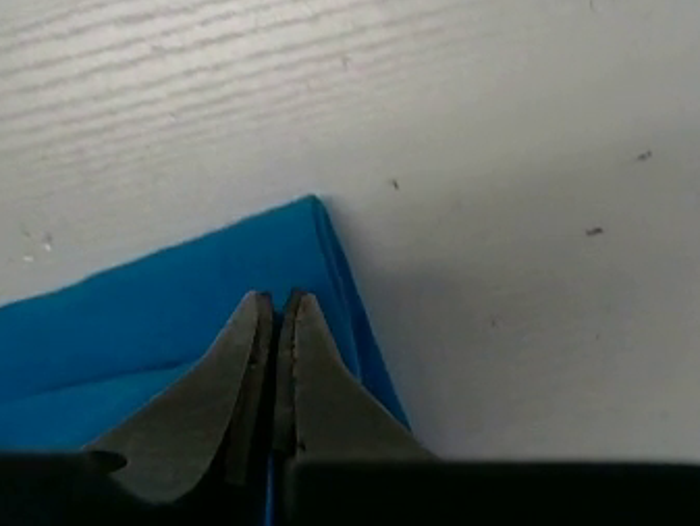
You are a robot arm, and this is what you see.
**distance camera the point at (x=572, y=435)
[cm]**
21.6

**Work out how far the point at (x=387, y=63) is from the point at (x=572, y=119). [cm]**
4.8

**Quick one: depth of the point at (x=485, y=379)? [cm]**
21.4

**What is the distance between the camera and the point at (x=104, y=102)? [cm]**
20.1

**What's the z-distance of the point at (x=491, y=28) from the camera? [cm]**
19.8

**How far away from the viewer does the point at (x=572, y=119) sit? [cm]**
20.2

